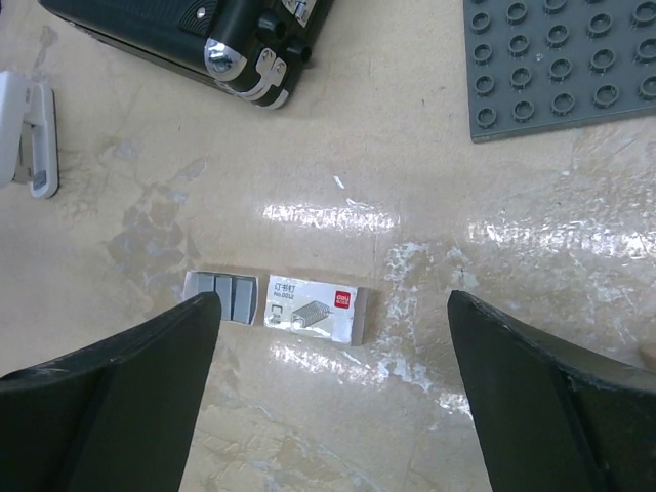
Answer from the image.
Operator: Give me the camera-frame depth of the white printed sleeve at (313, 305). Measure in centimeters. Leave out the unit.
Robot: 21.5
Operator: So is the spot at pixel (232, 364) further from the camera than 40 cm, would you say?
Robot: no
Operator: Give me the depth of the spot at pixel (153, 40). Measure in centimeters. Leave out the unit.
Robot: 22.5
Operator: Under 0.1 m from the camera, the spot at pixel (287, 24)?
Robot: no
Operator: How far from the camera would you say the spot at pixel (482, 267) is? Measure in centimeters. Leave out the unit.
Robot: 19.6
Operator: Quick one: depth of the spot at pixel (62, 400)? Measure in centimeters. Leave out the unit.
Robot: 6.5
